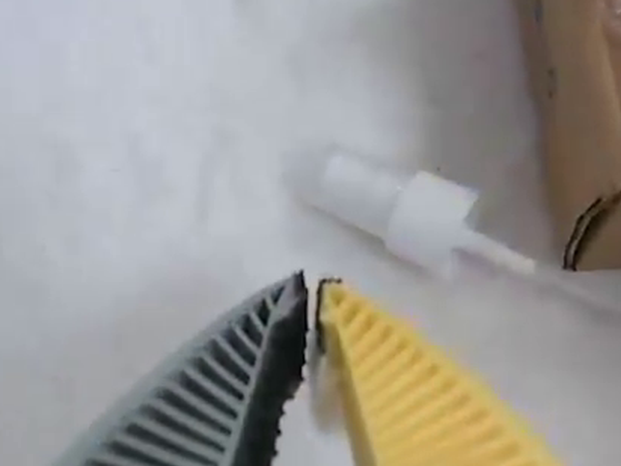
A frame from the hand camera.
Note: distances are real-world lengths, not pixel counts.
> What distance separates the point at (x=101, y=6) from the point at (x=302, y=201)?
10.1 cm
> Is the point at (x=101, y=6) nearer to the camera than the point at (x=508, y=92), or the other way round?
The point at (x=508, y=92)
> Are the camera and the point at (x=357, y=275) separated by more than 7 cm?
Yes
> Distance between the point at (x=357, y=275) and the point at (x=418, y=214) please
2.2 cm
